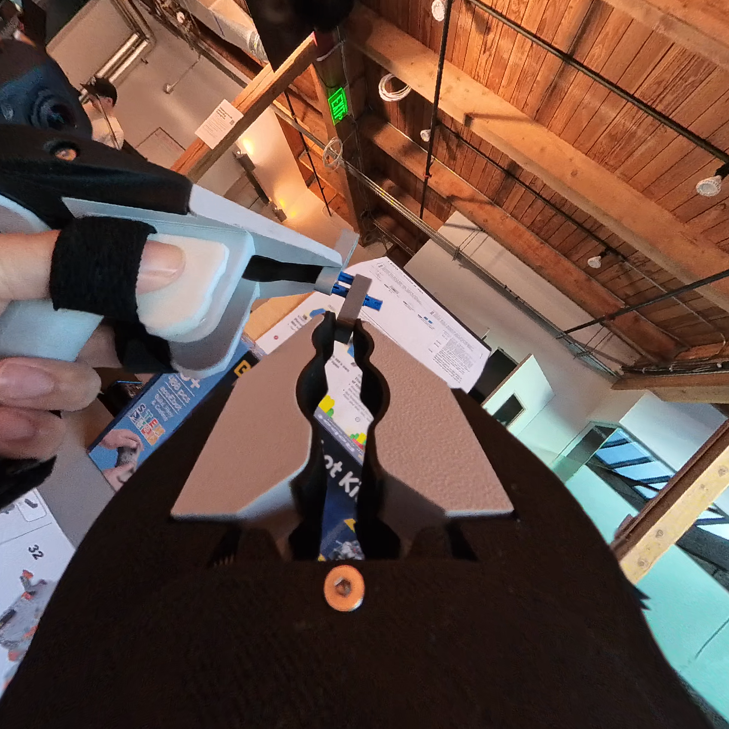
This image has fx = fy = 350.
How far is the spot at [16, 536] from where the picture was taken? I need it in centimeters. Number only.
27.8
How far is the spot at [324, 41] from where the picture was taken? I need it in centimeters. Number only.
312.2
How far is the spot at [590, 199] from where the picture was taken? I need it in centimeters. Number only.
276.2
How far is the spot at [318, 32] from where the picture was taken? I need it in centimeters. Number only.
302.6
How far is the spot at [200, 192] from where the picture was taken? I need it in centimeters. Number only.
12.2
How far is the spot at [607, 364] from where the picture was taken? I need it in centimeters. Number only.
448.3
